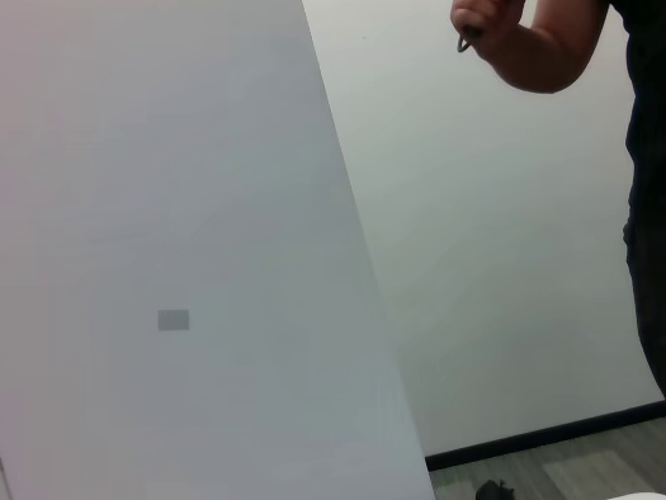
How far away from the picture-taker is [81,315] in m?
0.744

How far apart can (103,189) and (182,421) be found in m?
0.242

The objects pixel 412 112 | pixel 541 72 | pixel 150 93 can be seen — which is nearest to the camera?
pixel 150 93

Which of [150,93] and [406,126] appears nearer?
[150,93]

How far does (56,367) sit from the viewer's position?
743 mm

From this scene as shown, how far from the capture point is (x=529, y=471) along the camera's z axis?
76.97 inches

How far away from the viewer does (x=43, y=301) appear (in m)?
0.737

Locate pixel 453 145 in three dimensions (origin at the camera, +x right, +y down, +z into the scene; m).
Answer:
(0.286, -0.249, 1.865)

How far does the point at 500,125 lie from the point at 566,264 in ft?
1.265

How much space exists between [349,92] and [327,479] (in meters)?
1.196

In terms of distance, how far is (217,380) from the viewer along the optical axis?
2.511ft

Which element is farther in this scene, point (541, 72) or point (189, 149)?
point (541, 72)

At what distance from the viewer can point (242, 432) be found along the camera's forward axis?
0.770m

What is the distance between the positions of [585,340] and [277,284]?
1.408m

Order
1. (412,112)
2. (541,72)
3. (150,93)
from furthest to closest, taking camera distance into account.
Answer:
(412,112), (541,72), (150,93)

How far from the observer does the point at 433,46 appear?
1.826 meters

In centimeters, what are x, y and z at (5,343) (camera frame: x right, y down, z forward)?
(-31.4, 9.0, 73.3)

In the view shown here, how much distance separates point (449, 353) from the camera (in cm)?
193.5

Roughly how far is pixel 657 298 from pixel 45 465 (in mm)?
798

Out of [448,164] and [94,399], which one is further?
[448,164]

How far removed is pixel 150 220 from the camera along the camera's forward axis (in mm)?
749

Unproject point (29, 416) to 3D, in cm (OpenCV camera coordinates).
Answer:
(-29.4, 16.2, 74.0)

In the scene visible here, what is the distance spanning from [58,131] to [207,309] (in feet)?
0.723
